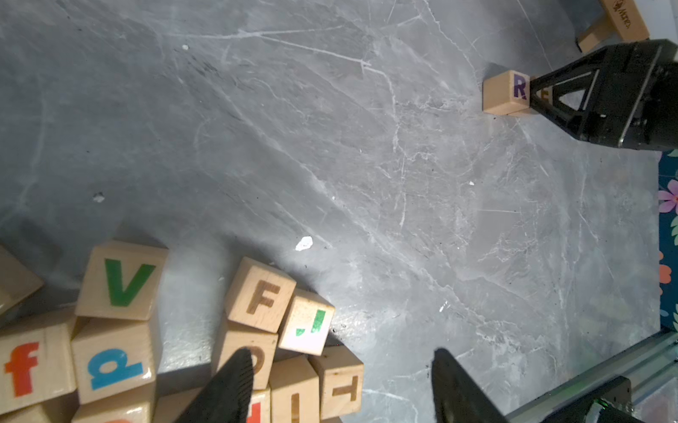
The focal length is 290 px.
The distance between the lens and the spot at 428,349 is 25.7 centimeters.
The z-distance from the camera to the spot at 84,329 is 13.7 centimeters.
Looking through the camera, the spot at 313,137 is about 20.5 centimeters away.
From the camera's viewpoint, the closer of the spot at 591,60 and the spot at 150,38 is the spot at 150,38.
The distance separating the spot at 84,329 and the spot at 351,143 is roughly 18.0 centimeters.
